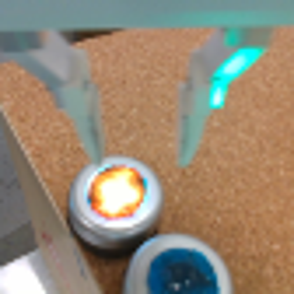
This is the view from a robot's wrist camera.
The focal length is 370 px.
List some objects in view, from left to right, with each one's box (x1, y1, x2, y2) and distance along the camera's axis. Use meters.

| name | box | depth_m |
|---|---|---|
| silver round container | [70, 158, 161, 248] | 0.243 |
| silver round container | [122, 234, 231, 294] | 0.228 |

